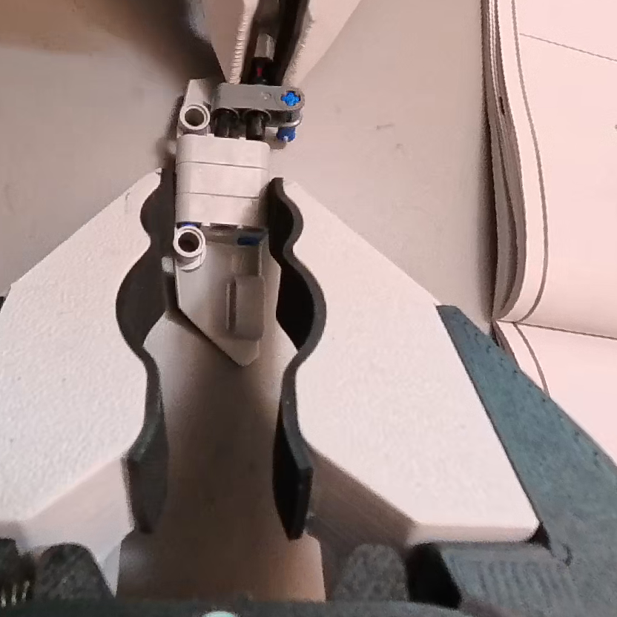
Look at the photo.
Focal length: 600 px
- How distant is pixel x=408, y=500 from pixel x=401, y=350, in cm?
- The distance is about 2.4 cm.
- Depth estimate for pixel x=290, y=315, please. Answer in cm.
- Looks like 10.9 cm.
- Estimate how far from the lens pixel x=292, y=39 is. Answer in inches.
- 5.4 in.
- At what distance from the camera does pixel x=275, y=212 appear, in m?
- Close to 0.124 m.
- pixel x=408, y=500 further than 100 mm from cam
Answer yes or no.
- No
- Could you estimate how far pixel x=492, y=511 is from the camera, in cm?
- I'd estimate 7.2 cm.
